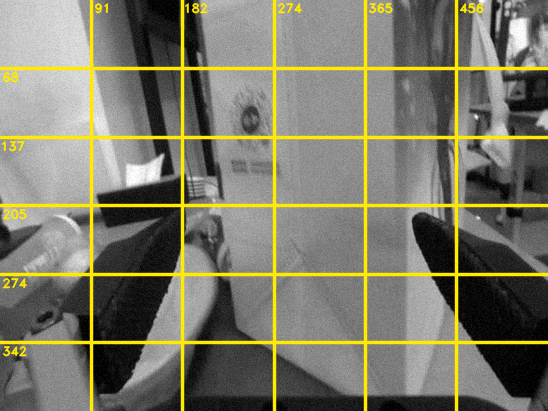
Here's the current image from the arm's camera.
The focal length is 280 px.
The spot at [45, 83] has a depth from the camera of 81 cm.
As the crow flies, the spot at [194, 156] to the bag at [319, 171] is 125 cm.
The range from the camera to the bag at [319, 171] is 20 cm.
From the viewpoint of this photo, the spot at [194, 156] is 136 cm away.
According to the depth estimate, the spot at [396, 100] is 15 cm from the camera.
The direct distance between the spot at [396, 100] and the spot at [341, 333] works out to 14 cm.
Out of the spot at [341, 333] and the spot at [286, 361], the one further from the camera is the spot at [286, 361].
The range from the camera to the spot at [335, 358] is 23 cm.
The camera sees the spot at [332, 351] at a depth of 23 cm.
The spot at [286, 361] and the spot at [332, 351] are 7 cm apart.
